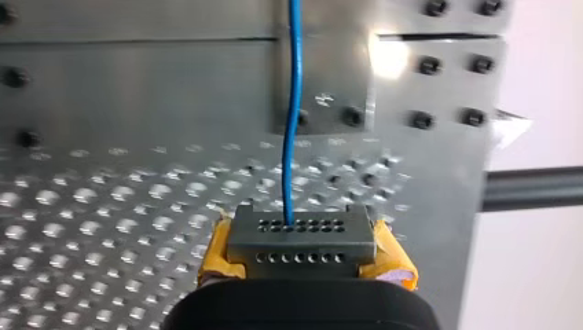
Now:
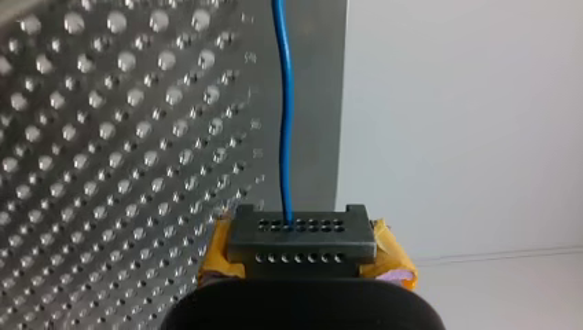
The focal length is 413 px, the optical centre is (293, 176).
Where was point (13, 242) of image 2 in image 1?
out of view
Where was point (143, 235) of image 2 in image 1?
out of view
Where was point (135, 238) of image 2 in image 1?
out of view
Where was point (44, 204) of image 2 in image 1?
out of view
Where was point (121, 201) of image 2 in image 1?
out of view
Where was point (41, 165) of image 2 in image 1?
out of view
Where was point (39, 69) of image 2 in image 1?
out of view
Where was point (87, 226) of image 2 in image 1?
out of view
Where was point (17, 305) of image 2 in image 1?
out of view
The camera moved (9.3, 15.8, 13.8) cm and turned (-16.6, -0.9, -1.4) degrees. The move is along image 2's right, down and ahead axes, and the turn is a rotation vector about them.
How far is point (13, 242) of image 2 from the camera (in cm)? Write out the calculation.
Match in image 1: out of view, so can't triangulate
Depth by eye ≈ 27.4 cm
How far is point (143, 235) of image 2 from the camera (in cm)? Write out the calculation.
Match in image 1: out of view, so can't triangulate
Depth by eye ≈ 28.2 cm
